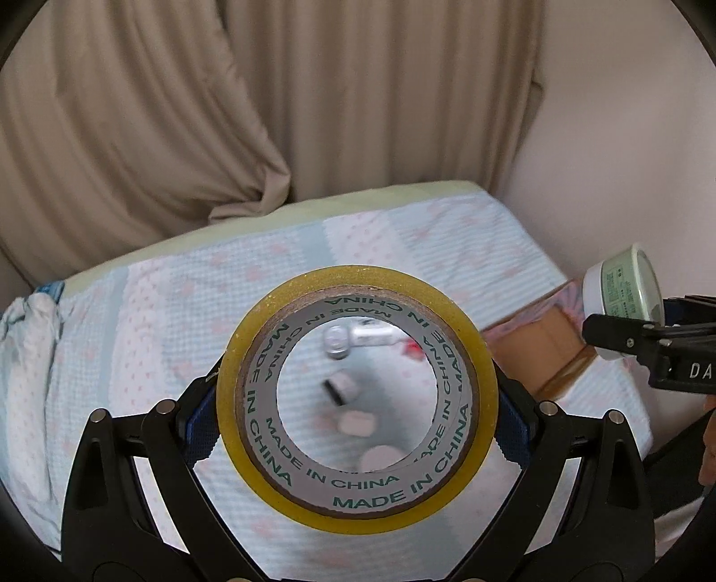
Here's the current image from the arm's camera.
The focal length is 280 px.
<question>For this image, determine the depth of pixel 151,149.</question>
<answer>about 51.2cm</answer>
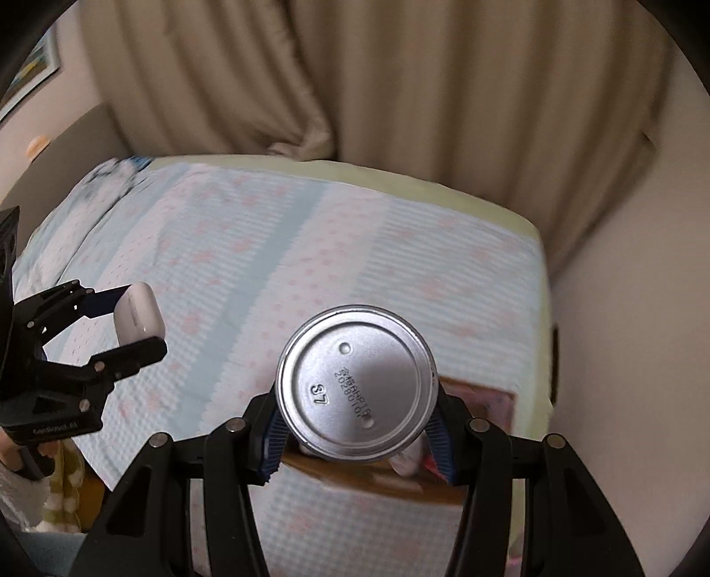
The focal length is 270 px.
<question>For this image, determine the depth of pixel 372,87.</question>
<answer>about 56.8cm</answer>
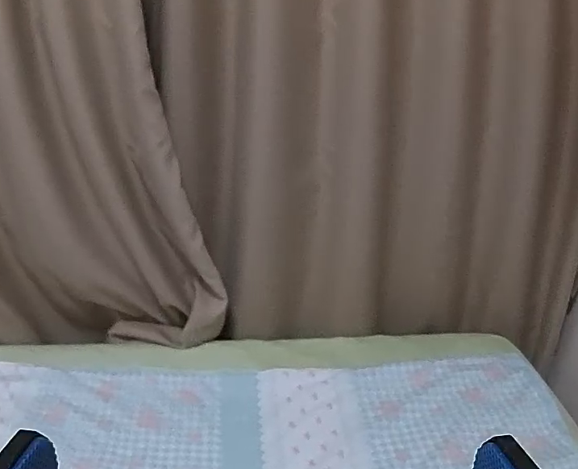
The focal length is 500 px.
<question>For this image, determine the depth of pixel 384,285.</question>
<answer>about 112.0cm</answer>
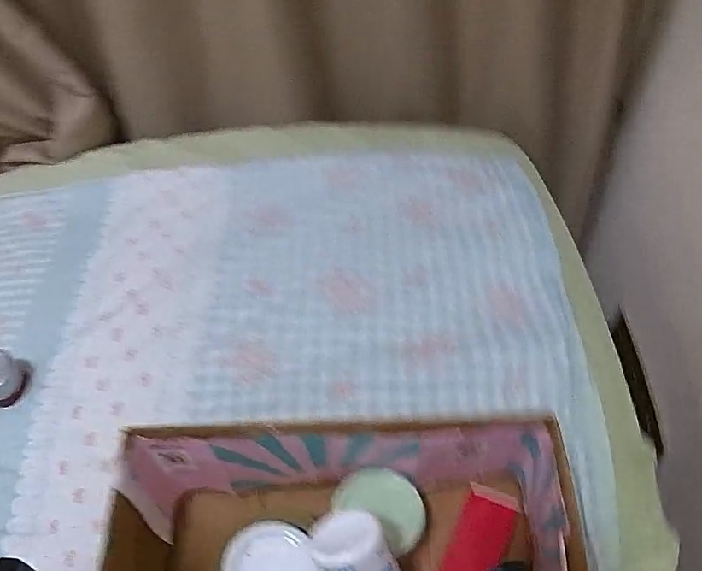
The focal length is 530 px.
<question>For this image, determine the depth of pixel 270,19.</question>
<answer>about 72.2cm</answer>
